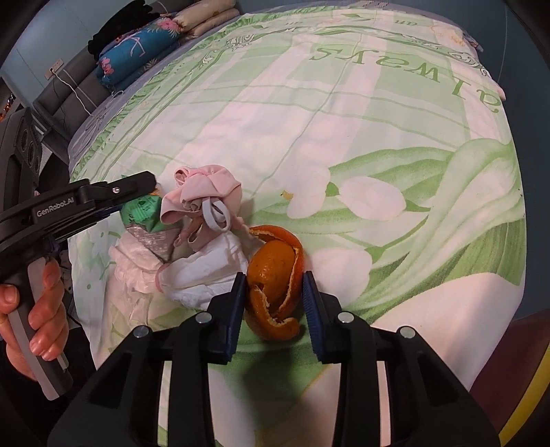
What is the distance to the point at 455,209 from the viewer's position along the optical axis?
118 millimetres

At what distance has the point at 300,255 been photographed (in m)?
0.123

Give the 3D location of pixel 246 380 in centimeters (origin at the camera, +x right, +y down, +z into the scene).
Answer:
(-1.9, 10.5, 11.2)

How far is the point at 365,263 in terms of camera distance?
127 millimetres

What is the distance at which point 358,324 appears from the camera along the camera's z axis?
0.073 m

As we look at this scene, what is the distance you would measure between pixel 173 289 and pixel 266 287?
80mm

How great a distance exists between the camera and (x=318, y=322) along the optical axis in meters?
0.079

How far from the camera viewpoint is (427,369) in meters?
0.046

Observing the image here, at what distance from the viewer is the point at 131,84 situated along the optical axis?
906 millimetres

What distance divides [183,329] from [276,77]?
0.341 meters

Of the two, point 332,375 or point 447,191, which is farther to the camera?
point 447,191

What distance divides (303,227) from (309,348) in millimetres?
84

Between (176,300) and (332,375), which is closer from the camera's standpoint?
(332,375)

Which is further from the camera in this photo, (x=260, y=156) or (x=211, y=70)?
(x=211, y=70)

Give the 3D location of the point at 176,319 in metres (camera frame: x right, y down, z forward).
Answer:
(-0.080, 0.078, 0.146)

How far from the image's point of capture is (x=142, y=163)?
0.283m

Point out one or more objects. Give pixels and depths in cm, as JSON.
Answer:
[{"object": "orange peel", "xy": [275, 289], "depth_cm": 11.2}, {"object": "wrapper", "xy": [144, 213], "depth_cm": 14.5}]

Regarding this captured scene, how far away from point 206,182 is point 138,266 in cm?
9.8
